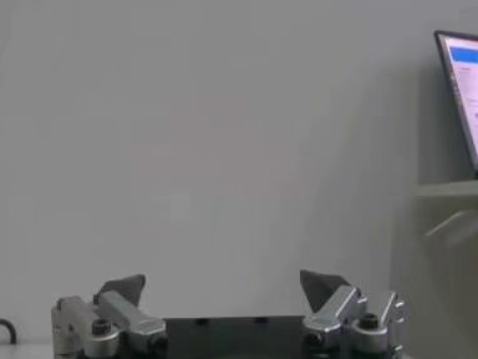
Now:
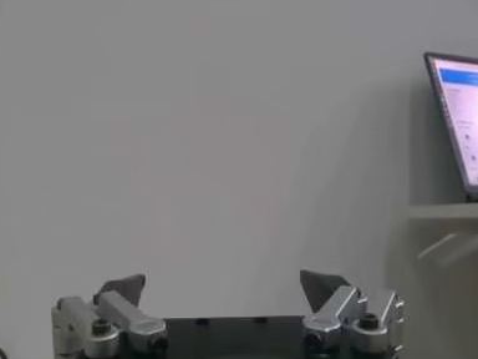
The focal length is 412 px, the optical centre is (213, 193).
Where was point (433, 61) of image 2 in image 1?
[444, 40]
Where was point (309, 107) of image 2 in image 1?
[317, 85]
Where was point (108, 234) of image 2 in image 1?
[115, 211]
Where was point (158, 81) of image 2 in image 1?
[165, 58]
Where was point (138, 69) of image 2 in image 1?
[145, 45]
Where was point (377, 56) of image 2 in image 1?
[387, 34]
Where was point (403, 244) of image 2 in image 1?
[411, 224]
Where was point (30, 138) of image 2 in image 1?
[37, 114]
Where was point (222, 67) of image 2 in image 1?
[229, 44]
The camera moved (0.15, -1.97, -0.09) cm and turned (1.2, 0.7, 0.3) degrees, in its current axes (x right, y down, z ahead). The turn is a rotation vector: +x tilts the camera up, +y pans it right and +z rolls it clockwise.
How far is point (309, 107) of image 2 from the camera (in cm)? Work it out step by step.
Same point in image 1: (317, 85)
Lens distortion: small
Without the rotation = (317, 85) rotated by (-1.2, -0.7, -0.3) degrees = (311, 94)
Parallax in y = 94 - 107 = -13 px
Pixels from centre = 94 - 193 = -99 px
Depth = (focal length · move down - pixels from centre · move ahead) / parallax = (412 · (-1.97) - (-99) · (-0.09)) / (-13) = (-811.64 - 8.91) / (-13) = -820.55 / (-13) = 63.1 cm
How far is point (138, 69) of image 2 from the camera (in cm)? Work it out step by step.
Same point in image 1: (145, 45)
Lens distortion: small
Without the rotation = (145, 45) rotated by (-1.2, -0.7, -0.3) degrees = (140, 55)
Parallax in y = 55 - 69 = -14 px
Pixels from centre = 55 - 193 = -138 px
Depth = (focal length · move down - pixels from centre · move ahead) / parallax = (412 · (-1.97) - (-138) · (-0.09)) / (-14) = (-811.64 - 12.42) / (-14) = -824.06 / (-14) = 58.9 cm
